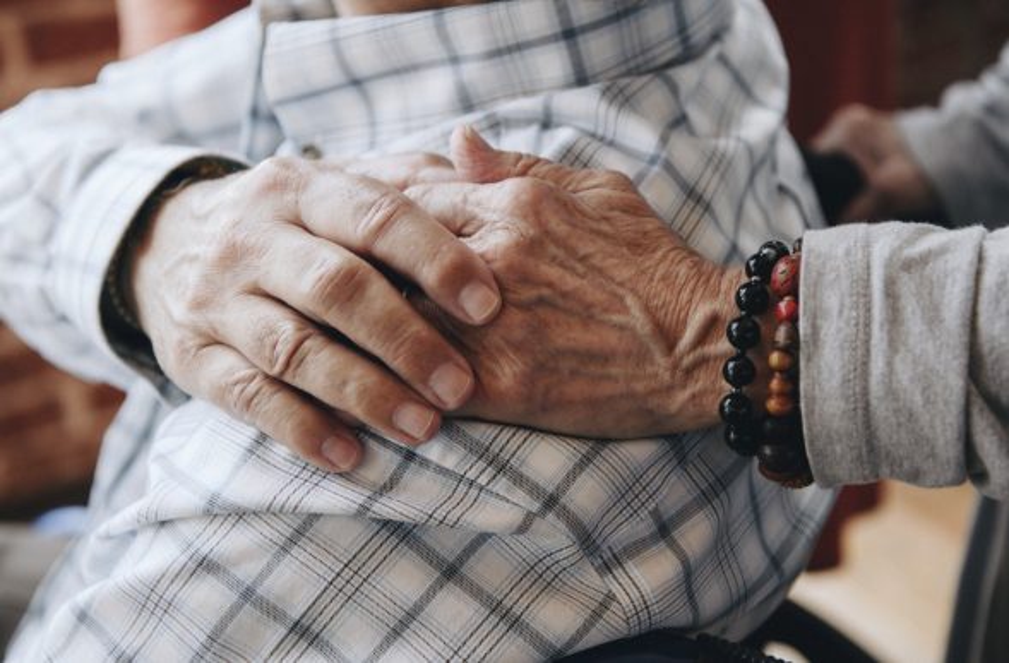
the beaded bracelet near <782, 364> actual length: 3 in
measured depth of the shirt cuff near <103, 244>: 27 in
the ribbed cuff near <886, 350> camera distance: 21 in
the beaded bracelet near <782, 364> z-depth: 22 in
